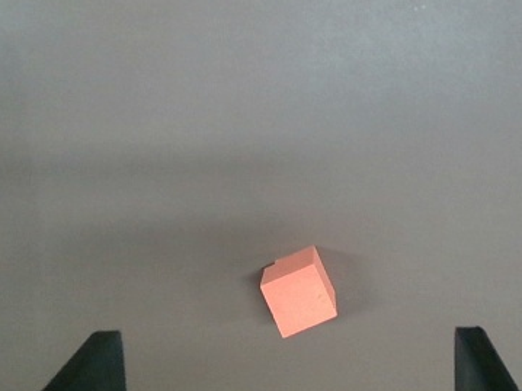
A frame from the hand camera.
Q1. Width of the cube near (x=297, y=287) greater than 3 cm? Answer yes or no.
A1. yes

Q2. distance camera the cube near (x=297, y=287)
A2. 55.9 cm

